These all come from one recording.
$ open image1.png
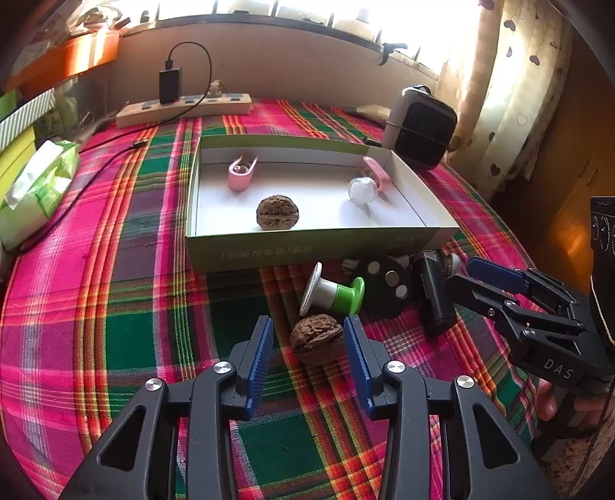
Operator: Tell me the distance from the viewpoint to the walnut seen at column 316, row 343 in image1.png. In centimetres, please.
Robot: 11.8
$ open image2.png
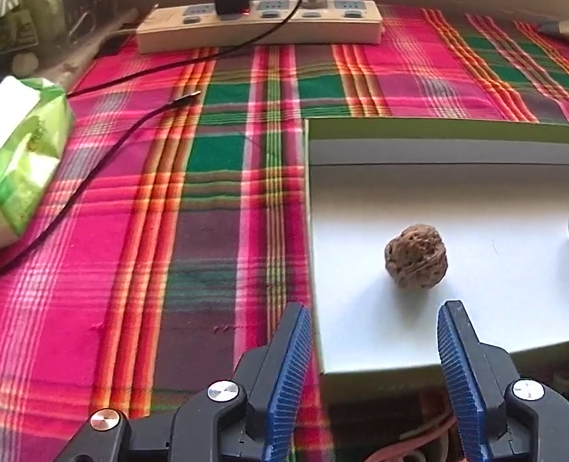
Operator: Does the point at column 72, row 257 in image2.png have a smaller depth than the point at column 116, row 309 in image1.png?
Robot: Nope
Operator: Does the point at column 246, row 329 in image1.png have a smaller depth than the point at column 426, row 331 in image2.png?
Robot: Yep
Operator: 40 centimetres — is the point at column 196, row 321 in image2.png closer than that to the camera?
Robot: Yep
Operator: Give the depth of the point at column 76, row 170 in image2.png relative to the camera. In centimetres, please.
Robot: 25.9
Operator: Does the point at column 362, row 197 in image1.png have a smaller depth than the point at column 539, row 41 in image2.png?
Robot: Yep
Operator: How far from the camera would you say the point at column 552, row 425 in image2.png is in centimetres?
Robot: 5.8
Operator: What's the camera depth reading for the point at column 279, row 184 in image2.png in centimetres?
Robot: 23.8
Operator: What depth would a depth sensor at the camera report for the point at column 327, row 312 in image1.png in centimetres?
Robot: 13.7
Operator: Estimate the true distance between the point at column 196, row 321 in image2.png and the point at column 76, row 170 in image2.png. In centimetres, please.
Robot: 15.3
